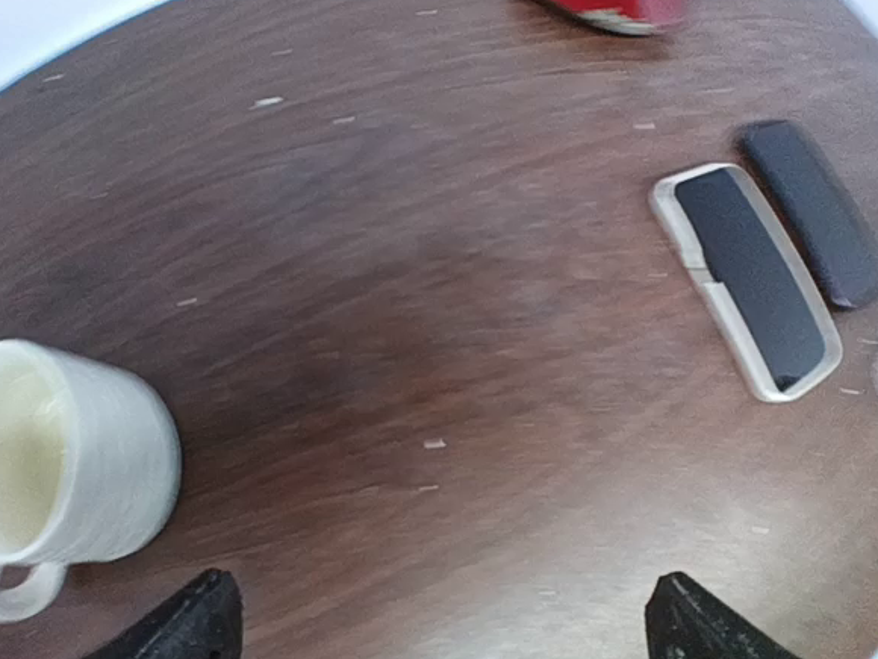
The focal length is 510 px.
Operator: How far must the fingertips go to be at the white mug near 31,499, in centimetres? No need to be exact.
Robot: Approximately 25 centimeters
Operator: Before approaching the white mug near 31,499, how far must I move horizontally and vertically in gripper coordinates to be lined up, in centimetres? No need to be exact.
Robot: Left by 22 centimeters; down by 7 centimeters
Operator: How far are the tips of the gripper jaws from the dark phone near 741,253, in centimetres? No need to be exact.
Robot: Approximately 28 centimeters
